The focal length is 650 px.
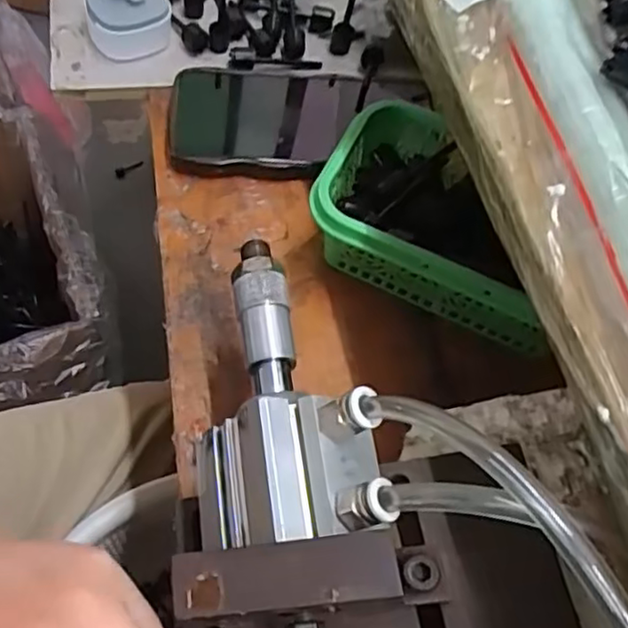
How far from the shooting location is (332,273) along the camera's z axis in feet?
1.25

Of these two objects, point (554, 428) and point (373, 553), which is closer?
point (373, 553)

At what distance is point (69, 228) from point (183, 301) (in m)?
0.39

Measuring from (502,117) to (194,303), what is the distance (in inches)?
7.02

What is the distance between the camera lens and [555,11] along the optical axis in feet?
0.86

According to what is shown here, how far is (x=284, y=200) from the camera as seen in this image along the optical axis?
0.40 m

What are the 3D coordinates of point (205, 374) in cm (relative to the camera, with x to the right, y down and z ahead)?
(-5.8, 3.2, 33.4)

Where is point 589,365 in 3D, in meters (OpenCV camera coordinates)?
(0.078, 0.016, 0.206)

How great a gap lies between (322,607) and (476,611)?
0.276 ft

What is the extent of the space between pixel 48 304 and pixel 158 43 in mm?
508

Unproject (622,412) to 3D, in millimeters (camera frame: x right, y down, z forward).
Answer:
(84, 28, 199)

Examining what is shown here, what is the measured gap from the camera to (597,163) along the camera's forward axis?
22.7cm

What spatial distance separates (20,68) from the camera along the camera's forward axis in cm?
96.1

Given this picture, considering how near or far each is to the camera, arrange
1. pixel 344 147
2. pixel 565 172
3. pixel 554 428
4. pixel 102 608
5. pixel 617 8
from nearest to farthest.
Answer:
pixel 102 608, pixel 565 172, pixel 617 8, pixel 554 428, pixel 344 147

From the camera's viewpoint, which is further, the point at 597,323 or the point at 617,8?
the point at 617,8

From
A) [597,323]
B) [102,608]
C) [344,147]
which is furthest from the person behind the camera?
[344,147]

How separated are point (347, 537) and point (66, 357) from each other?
19.05 inches

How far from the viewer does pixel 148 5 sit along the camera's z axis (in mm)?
425

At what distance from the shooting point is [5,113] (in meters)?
0.72

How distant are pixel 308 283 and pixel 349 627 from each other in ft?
0.60

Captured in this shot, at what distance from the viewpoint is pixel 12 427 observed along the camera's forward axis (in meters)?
0.47

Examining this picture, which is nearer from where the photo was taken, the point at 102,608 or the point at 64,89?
the point at 102,608

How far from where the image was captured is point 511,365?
374 mm
